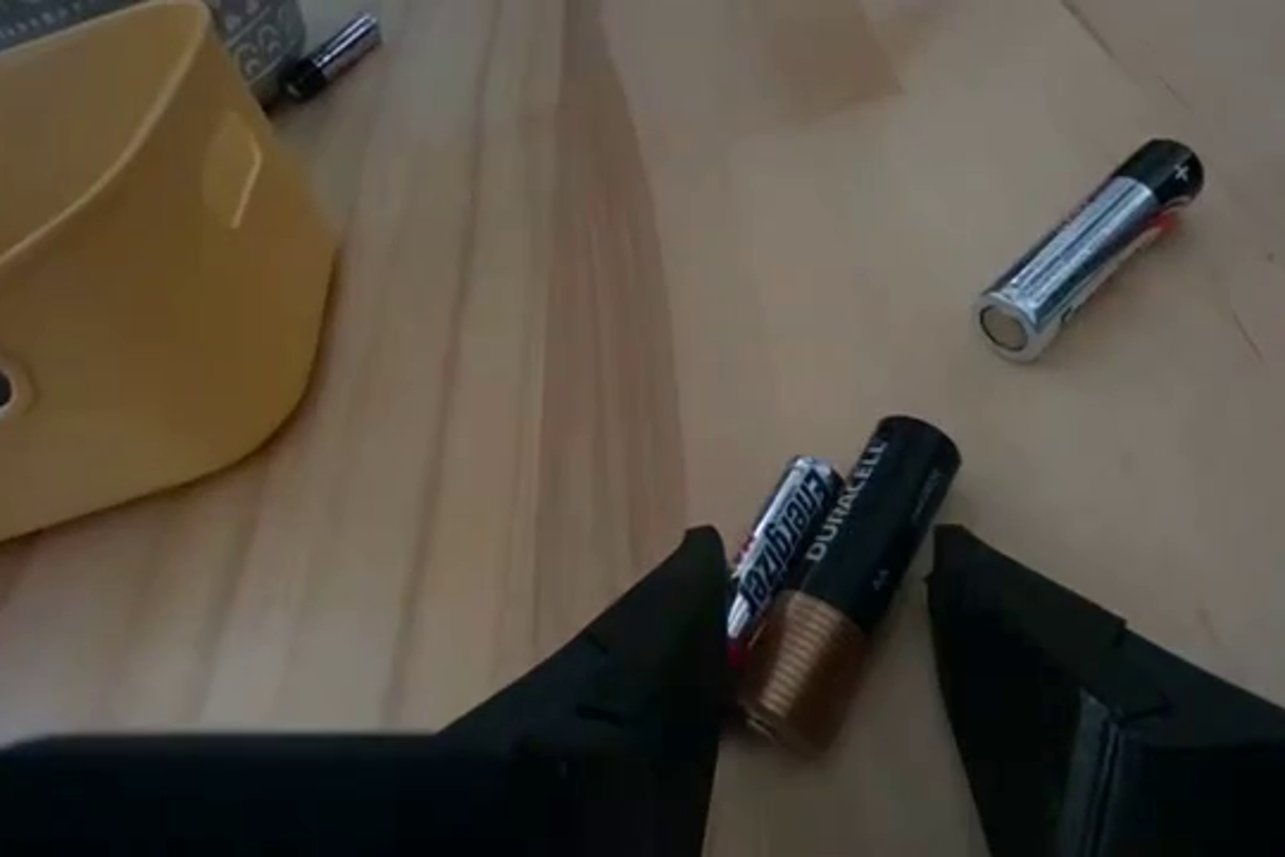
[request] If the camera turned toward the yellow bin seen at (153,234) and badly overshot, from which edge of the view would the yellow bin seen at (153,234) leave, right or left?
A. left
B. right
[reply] B
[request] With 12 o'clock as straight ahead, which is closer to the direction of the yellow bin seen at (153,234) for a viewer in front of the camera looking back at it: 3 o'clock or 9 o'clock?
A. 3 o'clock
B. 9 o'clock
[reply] A
